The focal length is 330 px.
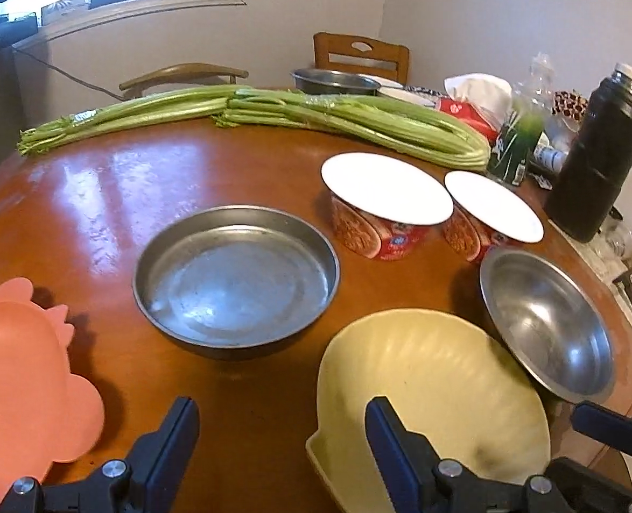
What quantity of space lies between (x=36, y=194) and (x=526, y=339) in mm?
550

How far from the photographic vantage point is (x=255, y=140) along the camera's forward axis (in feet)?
1.406

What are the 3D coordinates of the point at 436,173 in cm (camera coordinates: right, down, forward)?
(16.8, -12.1, 43.3)

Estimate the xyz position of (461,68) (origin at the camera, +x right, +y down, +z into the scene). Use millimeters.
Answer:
(530, -703, 974)

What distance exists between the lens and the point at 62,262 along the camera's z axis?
0.221 m

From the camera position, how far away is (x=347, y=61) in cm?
119.2

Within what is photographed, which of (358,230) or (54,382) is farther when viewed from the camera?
(358,230)

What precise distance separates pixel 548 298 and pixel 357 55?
48.65 inches

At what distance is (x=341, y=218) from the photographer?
0.855ft

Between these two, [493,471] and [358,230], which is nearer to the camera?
[493,471]

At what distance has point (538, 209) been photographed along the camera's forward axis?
433 mm

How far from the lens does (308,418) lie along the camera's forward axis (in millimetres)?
162

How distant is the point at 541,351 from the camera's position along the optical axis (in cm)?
22.1

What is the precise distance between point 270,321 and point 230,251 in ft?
0.240

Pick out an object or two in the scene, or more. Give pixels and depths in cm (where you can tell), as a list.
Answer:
- pale yellow shell-shaped plate (434, 389): 18.0 cm
- flat metal pan (234, 281): 22.7 cm
- pink crab-shaped plate (3, 399)
- black thermos (601, 157)
- steel bowl (552, 319): 23.9 cm
- round wooden table (73, 200): 29.1 cm

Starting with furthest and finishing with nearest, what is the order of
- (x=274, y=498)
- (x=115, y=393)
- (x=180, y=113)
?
(x=180, y=113), (x=115, y=393), (x=274, y=498)

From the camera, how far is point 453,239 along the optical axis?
11.71 inches

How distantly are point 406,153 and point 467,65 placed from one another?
83.5cm
